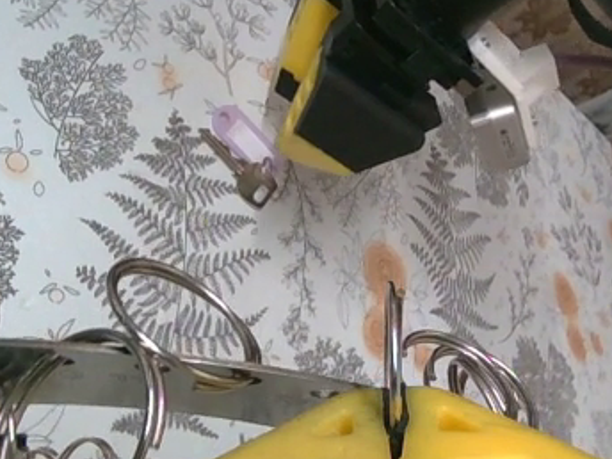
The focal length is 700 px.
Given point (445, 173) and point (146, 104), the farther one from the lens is point (445, 173).
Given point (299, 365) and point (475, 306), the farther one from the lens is point (475, 306).
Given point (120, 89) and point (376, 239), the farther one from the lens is point (376, 239).
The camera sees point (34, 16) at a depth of 324 mm.
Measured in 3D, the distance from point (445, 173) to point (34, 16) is 311 mm.
